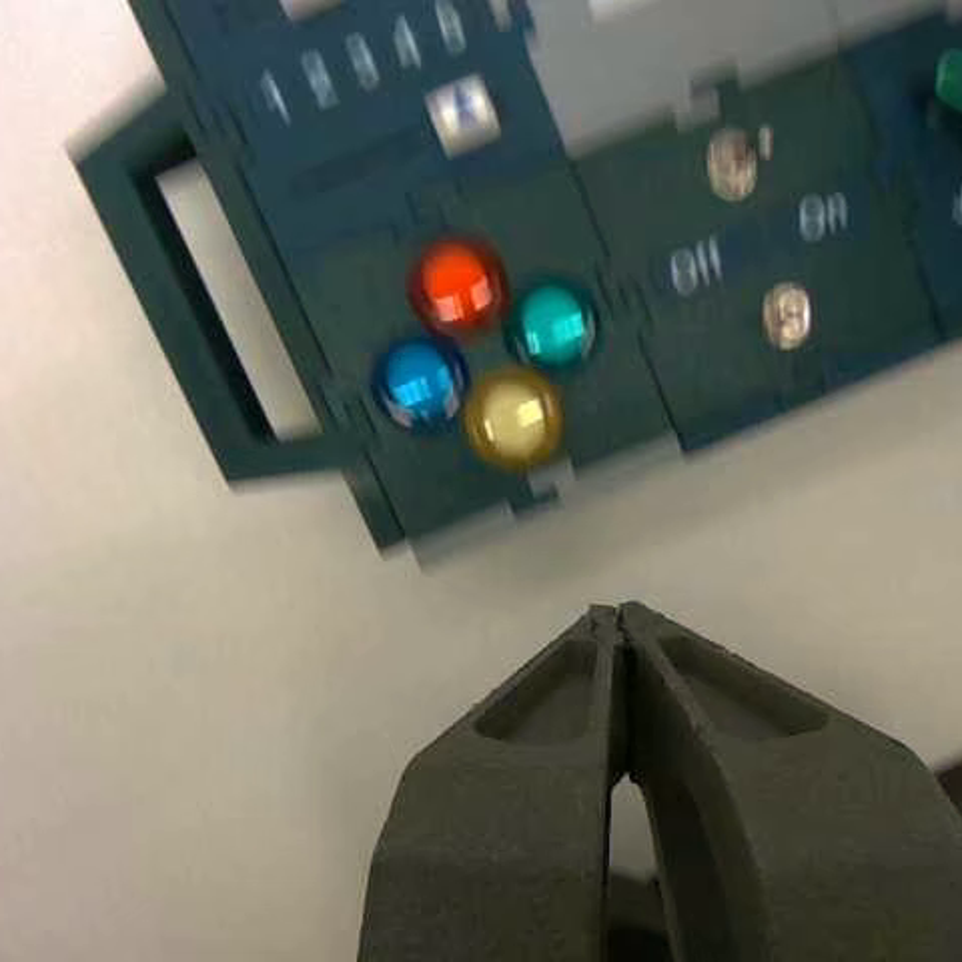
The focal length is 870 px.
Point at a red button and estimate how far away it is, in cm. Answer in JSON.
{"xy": [457, 283], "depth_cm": 27.5}
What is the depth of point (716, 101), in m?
0.284
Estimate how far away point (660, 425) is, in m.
0.297
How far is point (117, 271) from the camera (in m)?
0.357
